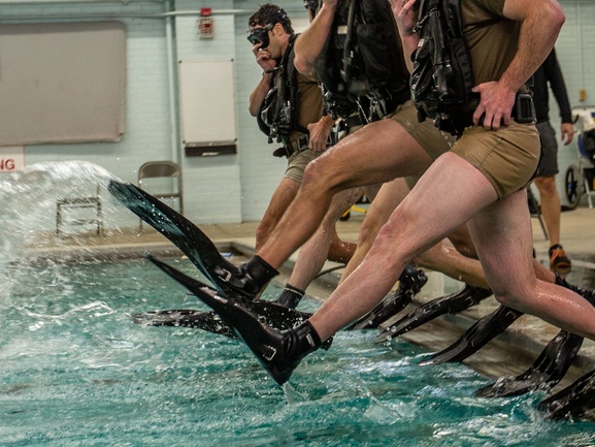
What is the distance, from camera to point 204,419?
4.12 meters

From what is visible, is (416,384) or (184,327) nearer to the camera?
(416,384)

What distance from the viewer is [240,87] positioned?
52.1 ft

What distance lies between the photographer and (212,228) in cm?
1464

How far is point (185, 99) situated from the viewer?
15211 millimetres

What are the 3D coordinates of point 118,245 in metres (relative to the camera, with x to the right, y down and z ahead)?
(-2.15, 0.26, 11.95)

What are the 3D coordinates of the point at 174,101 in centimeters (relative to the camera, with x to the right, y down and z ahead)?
(-192, -190, 1559)

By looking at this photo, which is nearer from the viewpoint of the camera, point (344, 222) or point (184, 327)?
point (184, 327)

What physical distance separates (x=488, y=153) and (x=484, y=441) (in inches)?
41.6

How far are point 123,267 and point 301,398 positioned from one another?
6.62 m

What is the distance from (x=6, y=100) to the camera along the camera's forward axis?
15067 mm

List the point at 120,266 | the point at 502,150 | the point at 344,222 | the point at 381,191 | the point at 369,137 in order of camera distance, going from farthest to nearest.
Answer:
the point at 344,222, the point at 120,266, the point at 381,191, the point at 369,137, the point at 502,150

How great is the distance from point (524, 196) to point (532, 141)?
0.24 metres

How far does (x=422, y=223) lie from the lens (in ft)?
11.6

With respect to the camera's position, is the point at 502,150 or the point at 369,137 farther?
the point at 369,137

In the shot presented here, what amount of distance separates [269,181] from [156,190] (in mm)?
1863

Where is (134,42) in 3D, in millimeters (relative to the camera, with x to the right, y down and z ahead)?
(-2527, -2800, 15421)

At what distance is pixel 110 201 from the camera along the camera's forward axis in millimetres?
14482

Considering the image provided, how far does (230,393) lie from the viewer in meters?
4.60

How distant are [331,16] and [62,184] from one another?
9015 mm

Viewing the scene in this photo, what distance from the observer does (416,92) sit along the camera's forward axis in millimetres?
3867

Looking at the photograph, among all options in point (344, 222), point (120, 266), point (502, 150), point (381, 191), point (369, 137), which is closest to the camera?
point (502, 150)

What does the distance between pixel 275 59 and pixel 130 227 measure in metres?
8.45
